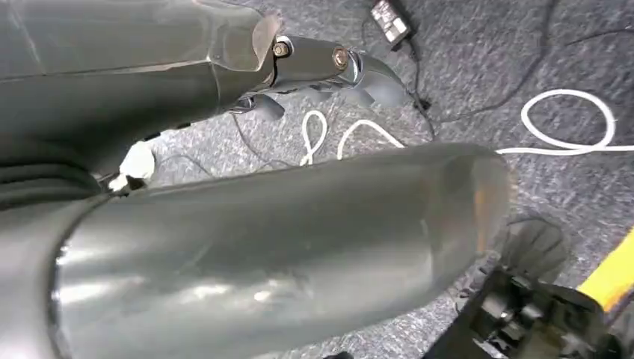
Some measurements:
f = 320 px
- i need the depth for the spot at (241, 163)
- 95.0 cm
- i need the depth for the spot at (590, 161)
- 47.8 cm
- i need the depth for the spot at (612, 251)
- 46.9 cm
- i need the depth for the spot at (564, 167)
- 49.8 cm
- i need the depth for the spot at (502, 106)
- 54.4 cm
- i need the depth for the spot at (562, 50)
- 49.2 cm
